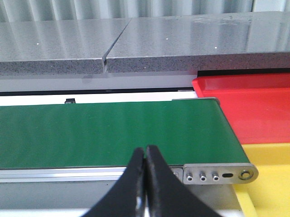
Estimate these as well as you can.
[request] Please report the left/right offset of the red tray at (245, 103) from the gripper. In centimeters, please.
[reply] right: 21.7
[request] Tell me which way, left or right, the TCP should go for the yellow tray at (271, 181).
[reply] right
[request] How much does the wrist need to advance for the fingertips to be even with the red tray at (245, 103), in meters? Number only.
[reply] 0.366
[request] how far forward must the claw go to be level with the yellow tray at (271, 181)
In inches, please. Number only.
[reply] 6.1
